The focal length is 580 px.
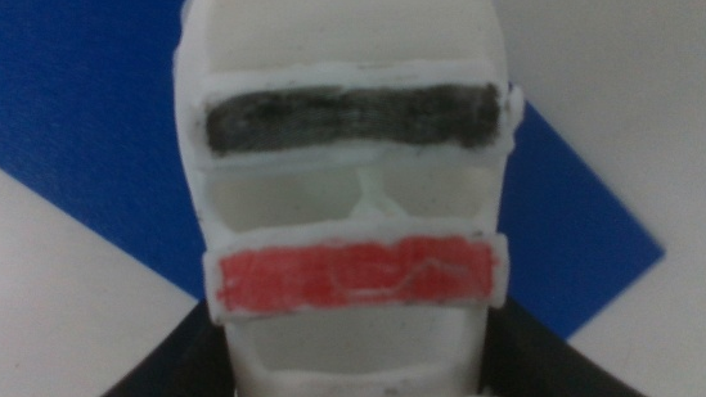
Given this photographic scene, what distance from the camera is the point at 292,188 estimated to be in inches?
3.57

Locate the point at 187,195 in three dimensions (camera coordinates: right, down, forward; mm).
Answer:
(-43, -1, 152)

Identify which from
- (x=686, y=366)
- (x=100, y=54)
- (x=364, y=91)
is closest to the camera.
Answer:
(x=364, y=91)

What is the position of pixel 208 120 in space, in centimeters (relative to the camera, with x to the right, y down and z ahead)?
(-2.2, -1.2, 8.7)

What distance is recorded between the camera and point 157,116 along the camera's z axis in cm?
14.3

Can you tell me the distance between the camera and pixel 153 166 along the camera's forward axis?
14.8cm

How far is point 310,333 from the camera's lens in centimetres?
8.9

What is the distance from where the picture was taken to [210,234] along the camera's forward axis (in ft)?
0.309

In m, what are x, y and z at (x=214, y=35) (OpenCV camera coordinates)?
(-0.021, -0.025, 0.089)

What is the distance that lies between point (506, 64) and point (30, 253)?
0.133m

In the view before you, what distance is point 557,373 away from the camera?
3.33 inches

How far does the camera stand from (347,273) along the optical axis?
8.8 cm

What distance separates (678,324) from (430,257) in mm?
133

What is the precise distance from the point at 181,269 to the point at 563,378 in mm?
109

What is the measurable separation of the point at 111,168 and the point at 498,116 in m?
0.096

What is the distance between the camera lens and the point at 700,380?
193 mm

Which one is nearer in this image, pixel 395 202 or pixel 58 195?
pixel 395 202

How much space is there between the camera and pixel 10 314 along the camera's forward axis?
16.0cm

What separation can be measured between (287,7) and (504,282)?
100mm

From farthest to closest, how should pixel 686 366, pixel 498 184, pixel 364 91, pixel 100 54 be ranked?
pixel 686 366 > pixel 498 184 > pixel 100 54 > pixel 364 91

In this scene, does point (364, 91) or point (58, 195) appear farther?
point (58, 195)

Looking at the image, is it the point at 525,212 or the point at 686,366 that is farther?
the point at 686,366
